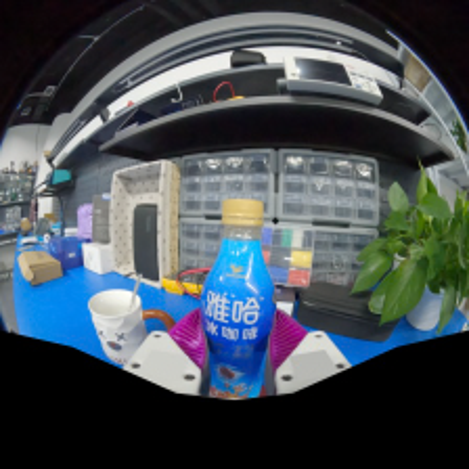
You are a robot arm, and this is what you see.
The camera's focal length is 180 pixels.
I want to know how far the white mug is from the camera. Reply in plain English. That's 16.3 centimeters.
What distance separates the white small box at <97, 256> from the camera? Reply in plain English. Depth: 49.2 centimeters.
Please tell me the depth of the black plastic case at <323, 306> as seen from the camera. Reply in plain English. Maybe 28.2 centimeters.
